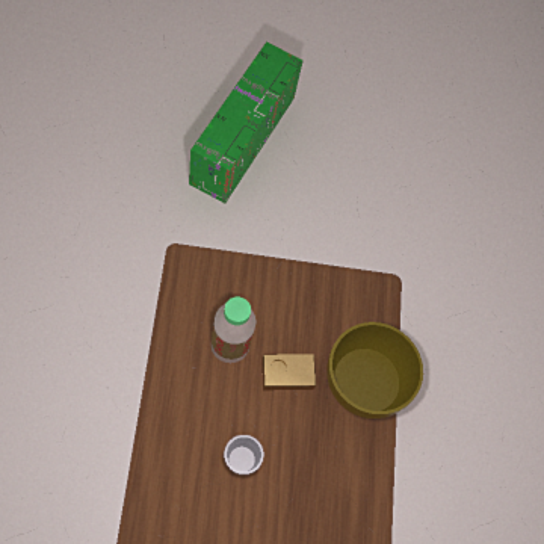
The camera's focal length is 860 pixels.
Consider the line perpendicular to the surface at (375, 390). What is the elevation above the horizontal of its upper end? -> about 90 degrees
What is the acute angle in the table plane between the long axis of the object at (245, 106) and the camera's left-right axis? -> about 62 degrees
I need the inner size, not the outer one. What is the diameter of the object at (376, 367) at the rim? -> about 10.8 centimetres
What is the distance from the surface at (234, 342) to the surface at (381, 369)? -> about 20.6 centimetres
